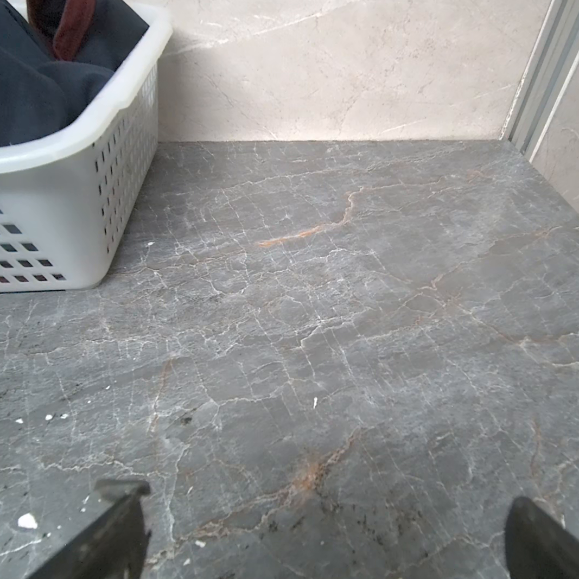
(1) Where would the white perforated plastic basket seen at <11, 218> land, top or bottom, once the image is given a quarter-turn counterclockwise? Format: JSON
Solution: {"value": "bottom"}
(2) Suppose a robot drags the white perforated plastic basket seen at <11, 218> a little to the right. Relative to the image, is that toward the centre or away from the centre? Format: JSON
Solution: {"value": "toward the centre"}
